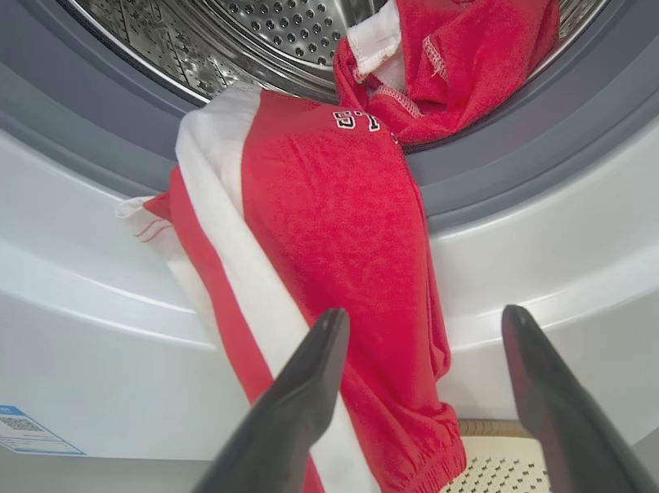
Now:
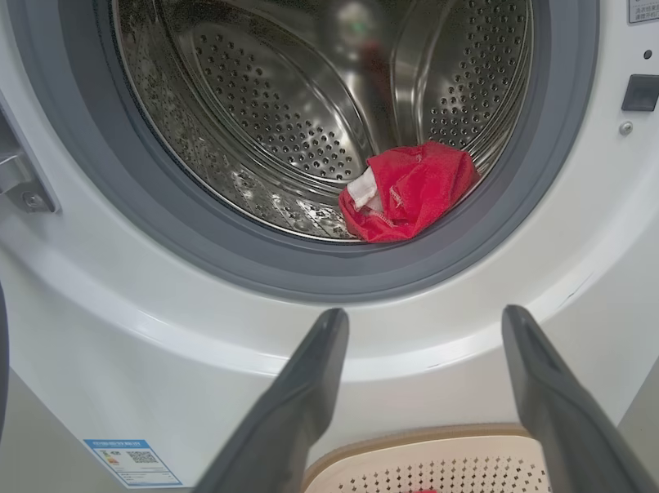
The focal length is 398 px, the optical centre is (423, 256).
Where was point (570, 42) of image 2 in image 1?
out of view
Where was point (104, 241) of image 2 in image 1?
out of view
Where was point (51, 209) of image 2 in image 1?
out of view
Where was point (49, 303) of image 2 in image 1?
out of view
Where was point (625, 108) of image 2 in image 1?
out of view
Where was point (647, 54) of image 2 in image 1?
out of view
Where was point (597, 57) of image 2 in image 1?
out of view
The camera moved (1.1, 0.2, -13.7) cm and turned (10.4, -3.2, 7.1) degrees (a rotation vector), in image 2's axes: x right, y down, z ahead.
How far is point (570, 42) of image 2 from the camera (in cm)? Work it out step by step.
Match in image 1: out of view, so can't triangulate
Depth ~ 22.2 cm
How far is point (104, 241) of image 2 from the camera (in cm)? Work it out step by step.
Match in image 1: out of view, so can't triangulate
Depth ~ 27.6 cm
